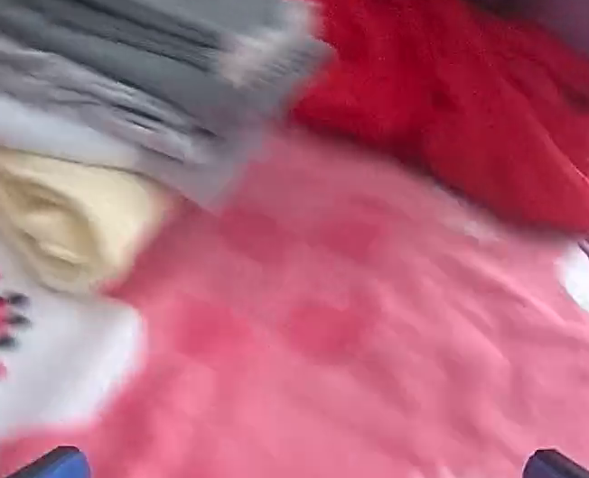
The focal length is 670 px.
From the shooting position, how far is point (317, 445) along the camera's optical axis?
30.7cm

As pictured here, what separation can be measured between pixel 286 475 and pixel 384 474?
0.050 meters

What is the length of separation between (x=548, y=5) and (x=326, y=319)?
0.365 metres

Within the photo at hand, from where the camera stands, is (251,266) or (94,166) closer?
(94,166)

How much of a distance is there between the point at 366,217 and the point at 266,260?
0.322 ft

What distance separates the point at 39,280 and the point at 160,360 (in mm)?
79

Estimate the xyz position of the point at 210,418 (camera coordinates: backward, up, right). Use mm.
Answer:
(-298, -82, -39)

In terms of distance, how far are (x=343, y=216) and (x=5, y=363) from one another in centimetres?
25.0

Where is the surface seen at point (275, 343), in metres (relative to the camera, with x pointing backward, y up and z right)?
(-0.349, -0.054, -0.010)

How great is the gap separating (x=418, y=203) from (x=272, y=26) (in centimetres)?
20.1

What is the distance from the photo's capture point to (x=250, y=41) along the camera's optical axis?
0.347m

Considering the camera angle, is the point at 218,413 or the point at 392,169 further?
the point at 392,169

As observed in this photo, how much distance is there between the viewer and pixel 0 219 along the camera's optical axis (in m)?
0.344

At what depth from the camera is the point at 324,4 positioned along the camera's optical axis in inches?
20.42

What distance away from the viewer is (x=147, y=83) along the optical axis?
331mm

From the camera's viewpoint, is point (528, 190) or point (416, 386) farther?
point (528, 190)

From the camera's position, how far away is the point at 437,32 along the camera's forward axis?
0.552 meters

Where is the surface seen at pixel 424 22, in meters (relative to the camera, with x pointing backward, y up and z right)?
(-0.557, 0.189, 0.111)

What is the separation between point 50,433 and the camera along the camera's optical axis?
0.859ft

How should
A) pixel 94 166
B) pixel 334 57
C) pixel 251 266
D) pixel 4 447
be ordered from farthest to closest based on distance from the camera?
pixel 334 57 > pixel 251 266 > pixel 94 166 > pixel 4 447

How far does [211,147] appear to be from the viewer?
13.71 inches

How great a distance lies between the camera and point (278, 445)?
299mm

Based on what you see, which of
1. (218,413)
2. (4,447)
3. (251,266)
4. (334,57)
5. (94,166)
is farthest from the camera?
(334,57)
